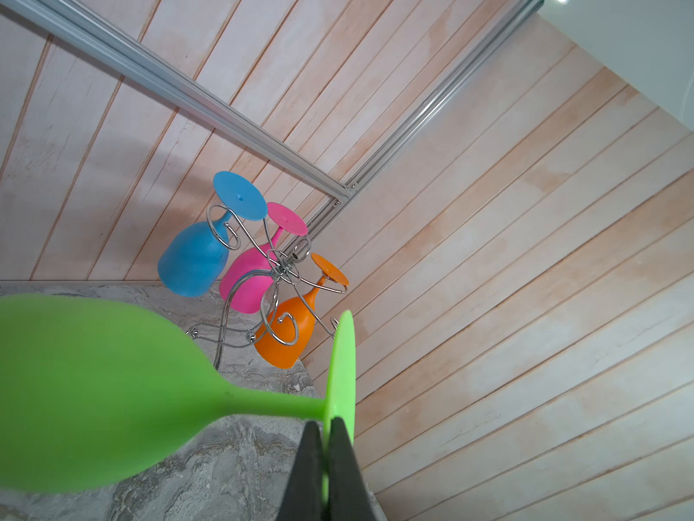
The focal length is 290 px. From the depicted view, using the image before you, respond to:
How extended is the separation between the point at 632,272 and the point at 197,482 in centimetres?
87.2

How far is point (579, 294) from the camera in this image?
2.147ft

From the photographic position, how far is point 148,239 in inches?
21.32

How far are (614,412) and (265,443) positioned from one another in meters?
0.702

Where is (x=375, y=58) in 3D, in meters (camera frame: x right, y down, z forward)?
(0.051, -0.361, 0.575)

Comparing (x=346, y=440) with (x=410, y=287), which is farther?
(x=410, y=287)

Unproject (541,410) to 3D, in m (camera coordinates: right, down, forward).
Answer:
(0.421, 0.307, 0.666)

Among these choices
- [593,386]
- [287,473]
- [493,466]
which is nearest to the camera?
[287,473]

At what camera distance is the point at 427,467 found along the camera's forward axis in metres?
0.744

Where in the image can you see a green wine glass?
(50,387)

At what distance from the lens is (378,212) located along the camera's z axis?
82.6 cm

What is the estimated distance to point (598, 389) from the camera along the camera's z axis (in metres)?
0.632

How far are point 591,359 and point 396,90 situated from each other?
2.208 ft

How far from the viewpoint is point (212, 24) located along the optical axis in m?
0.368

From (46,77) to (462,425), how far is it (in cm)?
92.9

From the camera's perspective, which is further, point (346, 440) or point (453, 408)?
point (453, 408)

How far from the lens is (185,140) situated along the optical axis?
1.487ft

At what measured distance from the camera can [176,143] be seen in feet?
1.465
